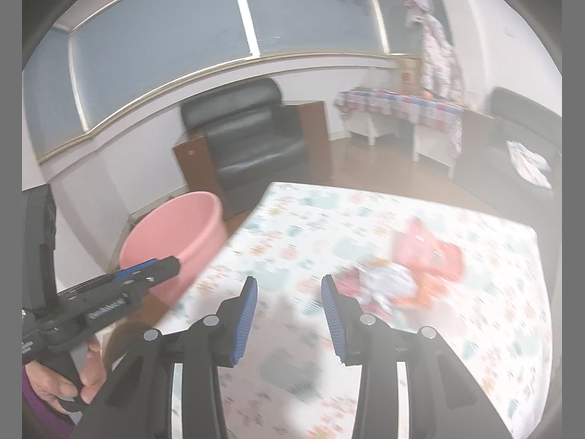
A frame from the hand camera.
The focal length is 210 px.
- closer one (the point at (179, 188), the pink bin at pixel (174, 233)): The pink bin at pixel (174, 233)
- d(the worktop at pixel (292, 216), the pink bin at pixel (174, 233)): 0.3 m
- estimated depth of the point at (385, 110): 1.4 m
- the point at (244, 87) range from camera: 1.3 m
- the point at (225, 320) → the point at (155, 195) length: 2.0 m
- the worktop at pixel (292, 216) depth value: 0.3 m
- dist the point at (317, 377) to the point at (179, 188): 1.9 m
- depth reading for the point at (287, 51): 1.3 m
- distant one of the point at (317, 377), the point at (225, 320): The point at (317, 377)
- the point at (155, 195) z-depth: 1.6 m
